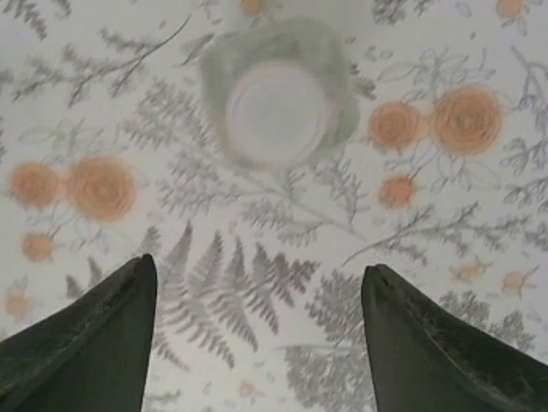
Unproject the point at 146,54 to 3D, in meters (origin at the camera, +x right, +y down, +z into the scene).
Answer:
(-0.071, -0.085, 0.344)

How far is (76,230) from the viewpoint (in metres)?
0.375

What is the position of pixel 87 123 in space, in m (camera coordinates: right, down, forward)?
(-0.109, -0.048, 0.356)

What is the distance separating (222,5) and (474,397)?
0.300m

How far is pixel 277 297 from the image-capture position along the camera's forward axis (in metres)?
0.385

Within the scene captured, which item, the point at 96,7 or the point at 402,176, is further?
the point at 402,176

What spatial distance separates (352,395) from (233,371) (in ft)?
0.260

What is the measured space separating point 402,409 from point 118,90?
0.930 ft

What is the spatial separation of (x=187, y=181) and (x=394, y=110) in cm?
12.7

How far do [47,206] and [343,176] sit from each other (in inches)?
7.02

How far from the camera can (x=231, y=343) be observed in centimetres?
39.5

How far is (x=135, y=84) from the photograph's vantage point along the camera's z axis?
34.9 centimetres

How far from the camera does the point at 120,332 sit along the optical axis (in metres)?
0.112

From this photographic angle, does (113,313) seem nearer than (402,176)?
Yes

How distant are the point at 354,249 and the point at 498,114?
0.114 m

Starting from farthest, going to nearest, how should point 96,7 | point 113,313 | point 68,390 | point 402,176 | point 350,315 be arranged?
point 350,315 → point 402,176 → point 96,7 → point 113,313 → point 68,390

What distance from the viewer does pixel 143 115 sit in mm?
354

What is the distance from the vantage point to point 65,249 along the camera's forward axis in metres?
0.379

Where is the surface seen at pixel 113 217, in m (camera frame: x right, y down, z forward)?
(-0.097, 0.007, 0.372)

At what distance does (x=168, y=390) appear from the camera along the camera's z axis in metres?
0.407

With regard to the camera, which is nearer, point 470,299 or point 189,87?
point 189,87

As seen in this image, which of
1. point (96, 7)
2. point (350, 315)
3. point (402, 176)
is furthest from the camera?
point (350, 315)

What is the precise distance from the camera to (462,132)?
35.3cm
